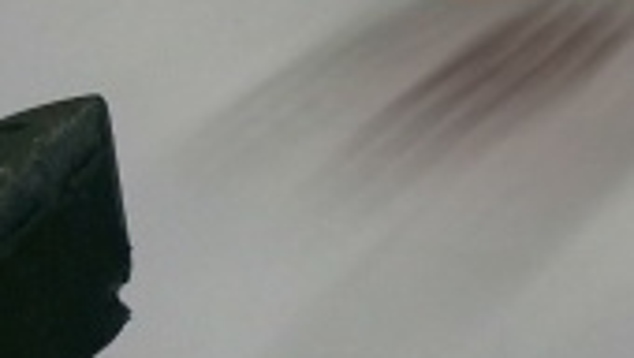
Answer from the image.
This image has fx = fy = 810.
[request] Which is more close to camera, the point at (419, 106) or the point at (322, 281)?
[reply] the point at (322, 281)
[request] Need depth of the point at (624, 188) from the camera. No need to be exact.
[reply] around 19 cm
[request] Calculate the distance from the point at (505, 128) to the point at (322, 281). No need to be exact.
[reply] around 7 cm
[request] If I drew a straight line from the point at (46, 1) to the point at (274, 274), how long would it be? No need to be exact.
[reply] around 20 cm
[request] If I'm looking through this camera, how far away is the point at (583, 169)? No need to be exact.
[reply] around 20 cm
